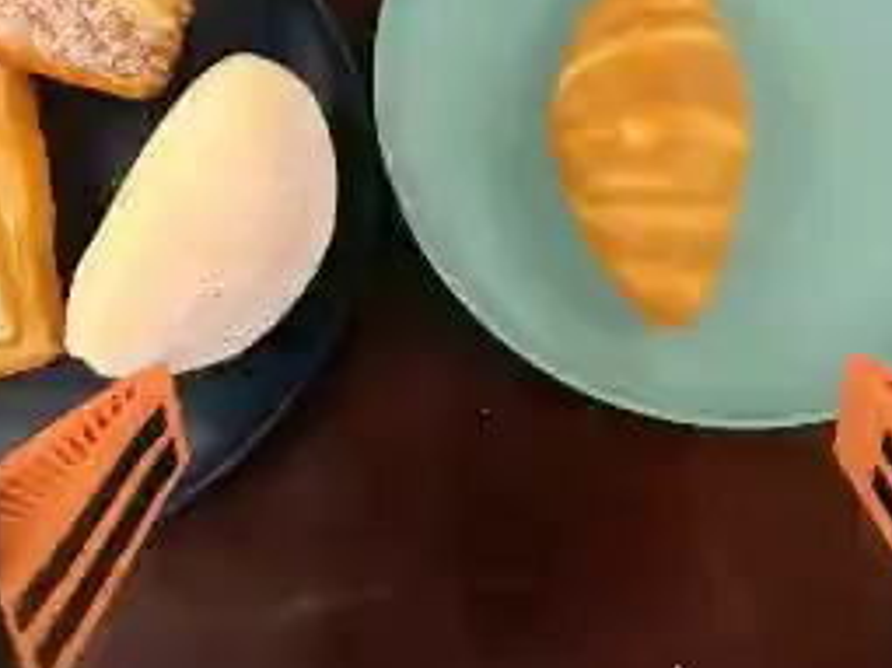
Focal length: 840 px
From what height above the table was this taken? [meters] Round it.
0.30 meters
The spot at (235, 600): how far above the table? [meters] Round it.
0.00 meters
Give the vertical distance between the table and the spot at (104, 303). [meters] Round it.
0.05 meters
